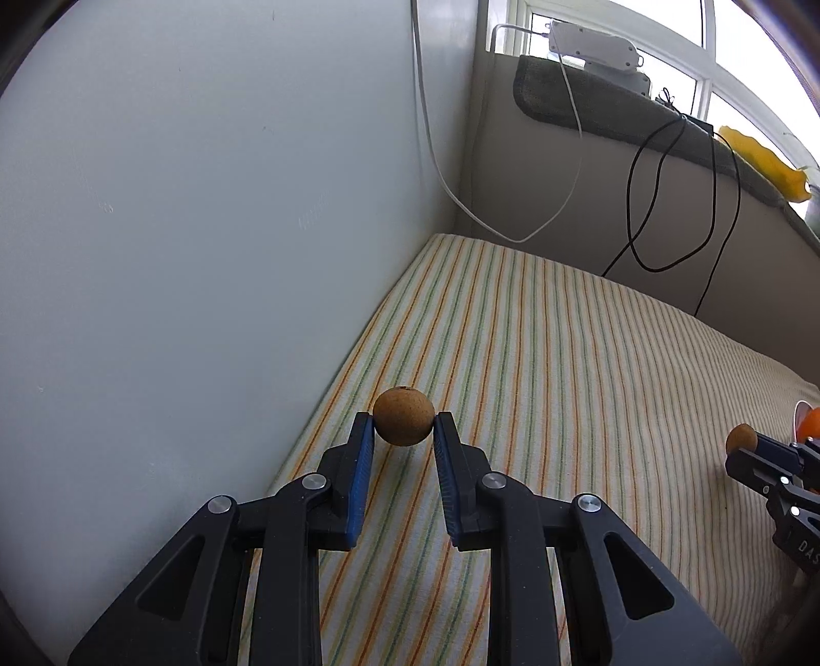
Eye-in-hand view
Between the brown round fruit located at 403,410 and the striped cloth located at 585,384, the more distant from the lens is the striped cloth.
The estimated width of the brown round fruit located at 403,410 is 0.02 meters.
